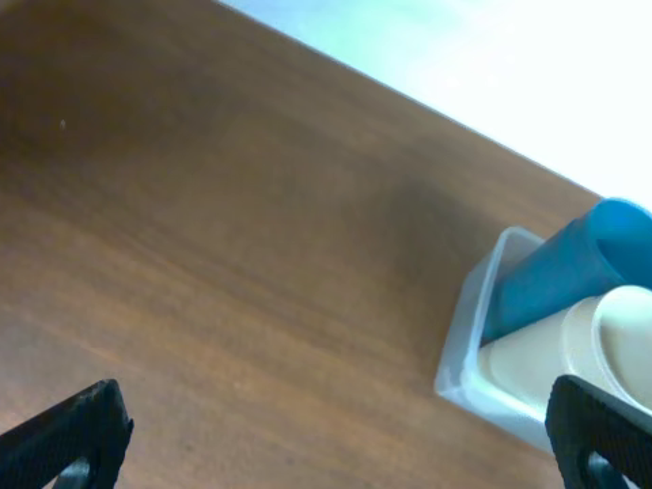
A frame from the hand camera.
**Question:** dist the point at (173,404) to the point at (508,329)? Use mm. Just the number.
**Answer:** 335

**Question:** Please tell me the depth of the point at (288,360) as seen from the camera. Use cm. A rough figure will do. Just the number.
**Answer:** 44

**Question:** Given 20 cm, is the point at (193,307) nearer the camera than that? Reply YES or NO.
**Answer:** NO

